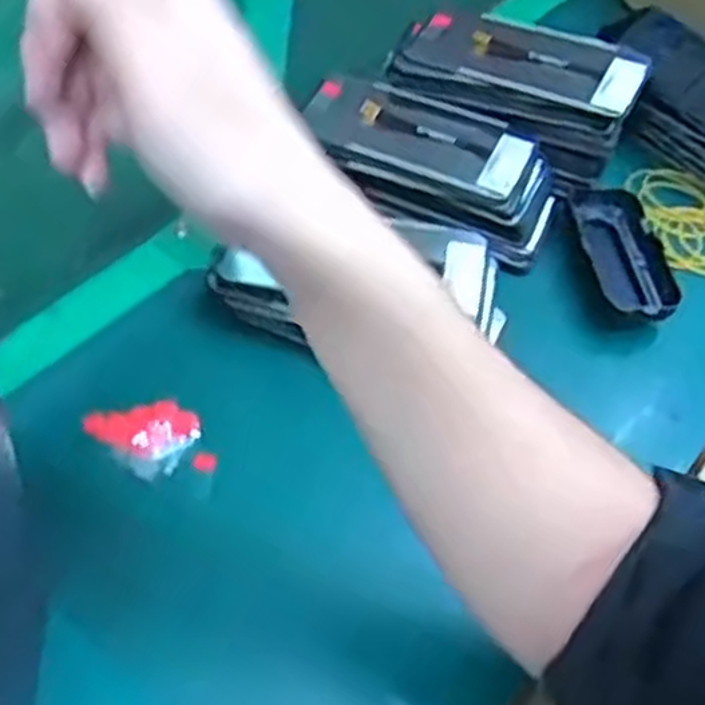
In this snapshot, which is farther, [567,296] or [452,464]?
[567,296]

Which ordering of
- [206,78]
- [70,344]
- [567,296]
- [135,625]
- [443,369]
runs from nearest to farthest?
1. [206,78]
2. [443,369]
3. [135,625]
4. [70,344]
5. [567,296]

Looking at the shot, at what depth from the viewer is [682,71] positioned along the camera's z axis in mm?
732

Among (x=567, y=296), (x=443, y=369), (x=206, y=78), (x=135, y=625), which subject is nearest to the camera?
(x=206, y=78)

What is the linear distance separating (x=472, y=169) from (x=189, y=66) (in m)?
0.37

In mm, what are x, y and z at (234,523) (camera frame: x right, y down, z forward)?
(-66, 95, 528)

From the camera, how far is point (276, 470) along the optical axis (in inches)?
21.48

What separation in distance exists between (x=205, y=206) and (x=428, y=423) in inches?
4.68

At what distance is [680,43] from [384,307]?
531 millimetres

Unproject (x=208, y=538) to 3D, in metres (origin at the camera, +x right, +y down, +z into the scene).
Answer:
(-0.080, 0.102, 0.520)

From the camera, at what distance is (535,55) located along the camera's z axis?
26.52 inches

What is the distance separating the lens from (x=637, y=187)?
742 millimetres

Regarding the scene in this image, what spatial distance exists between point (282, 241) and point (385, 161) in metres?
0.33

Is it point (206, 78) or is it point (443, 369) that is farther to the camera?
point (443, 369)

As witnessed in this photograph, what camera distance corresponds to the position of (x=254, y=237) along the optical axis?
0.33 metres

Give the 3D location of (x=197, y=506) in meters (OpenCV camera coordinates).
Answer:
(-0.087, 0.086, 0.526)

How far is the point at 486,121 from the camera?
67.3cm

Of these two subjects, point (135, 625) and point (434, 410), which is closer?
point (434, 410)

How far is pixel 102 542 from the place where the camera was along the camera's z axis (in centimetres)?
49.6

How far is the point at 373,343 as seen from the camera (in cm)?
35.3

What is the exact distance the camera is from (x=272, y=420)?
554 millimetres

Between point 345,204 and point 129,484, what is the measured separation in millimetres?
253

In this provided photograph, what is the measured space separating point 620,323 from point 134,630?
1.197 feet
